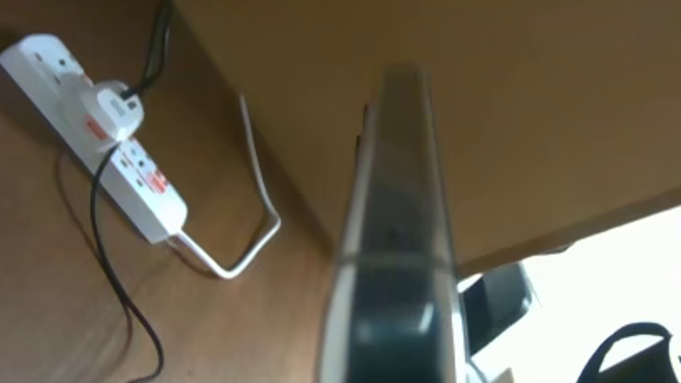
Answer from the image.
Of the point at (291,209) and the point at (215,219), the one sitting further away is the point at (291,209).
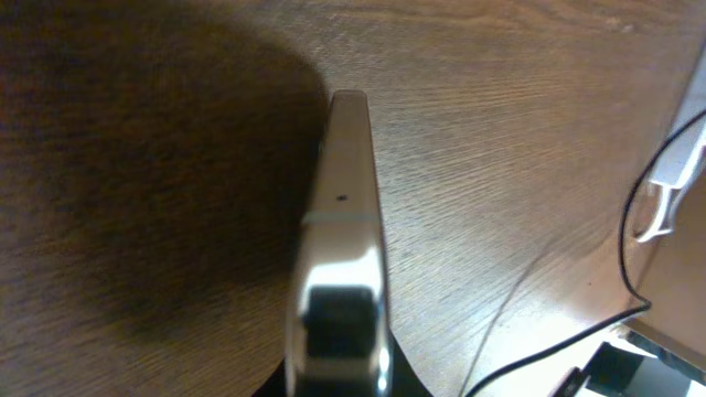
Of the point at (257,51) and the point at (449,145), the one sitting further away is the point at (449,145).
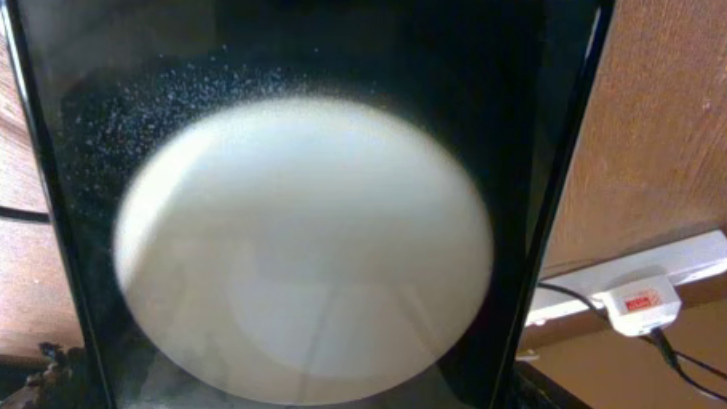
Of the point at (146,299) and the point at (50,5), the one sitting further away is the point at (146,299).
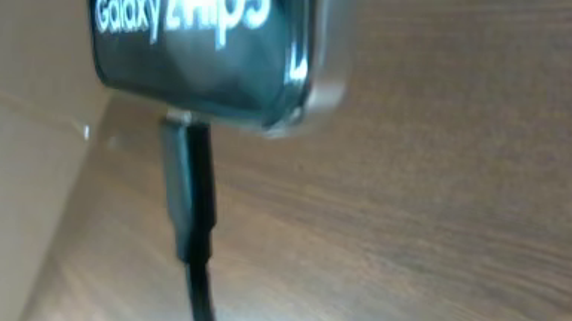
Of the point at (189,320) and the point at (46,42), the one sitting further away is the point at (46,42).
